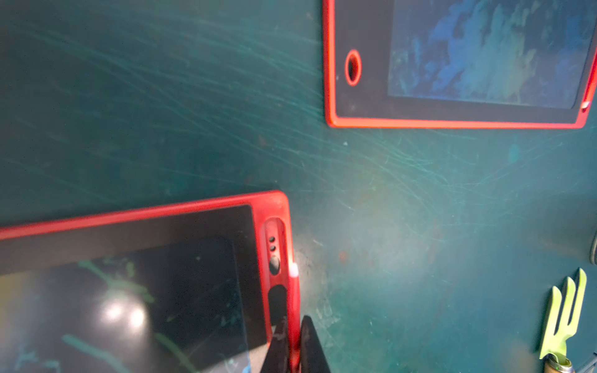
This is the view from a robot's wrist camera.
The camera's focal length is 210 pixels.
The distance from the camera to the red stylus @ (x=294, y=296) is 8.4 cm.
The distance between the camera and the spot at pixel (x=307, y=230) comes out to 9.6 cm.
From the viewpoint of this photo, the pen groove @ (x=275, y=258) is 9.3 cm away.
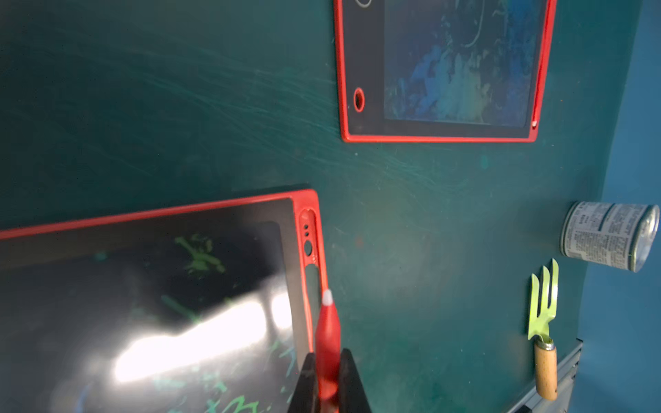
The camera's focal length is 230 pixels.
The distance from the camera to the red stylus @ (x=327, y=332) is 8.4 cm.
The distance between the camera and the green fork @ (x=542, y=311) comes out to 30.3 cm.
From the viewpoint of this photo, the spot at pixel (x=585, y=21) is 23.2 cm away.
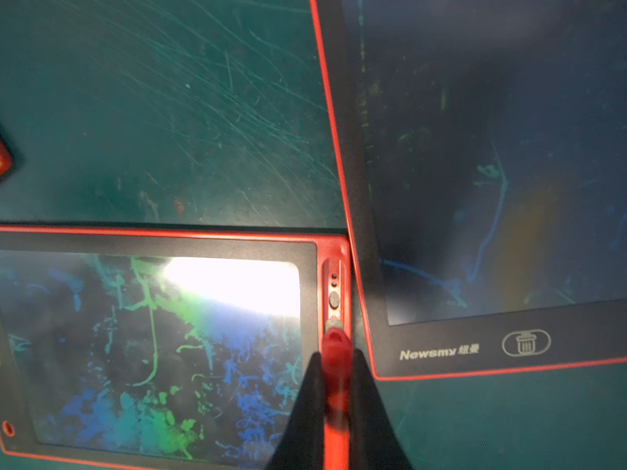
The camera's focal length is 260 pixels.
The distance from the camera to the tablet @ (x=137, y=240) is 14.1 cm.
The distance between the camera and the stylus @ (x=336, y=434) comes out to 8.2 cm.
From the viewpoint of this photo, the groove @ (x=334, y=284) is 12.8 cm away.
